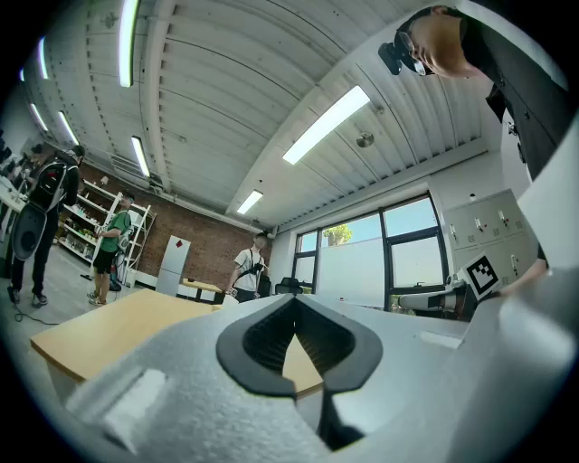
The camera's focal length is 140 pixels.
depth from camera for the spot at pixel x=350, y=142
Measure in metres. Looks like 1.640 metres.
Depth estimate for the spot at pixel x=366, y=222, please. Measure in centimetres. 255.6 centimetres or so.
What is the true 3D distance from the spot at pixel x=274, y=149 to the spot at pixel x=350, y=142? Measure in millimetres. Best guess: 1121 millimetres.
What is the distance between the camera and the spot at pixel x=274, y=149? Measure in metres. Looks like 1.939 metres.
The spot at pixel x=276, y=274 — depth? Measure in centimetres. Roughly 396.2 centimetres.
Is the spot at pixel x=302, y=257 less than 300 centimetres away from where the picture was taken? no
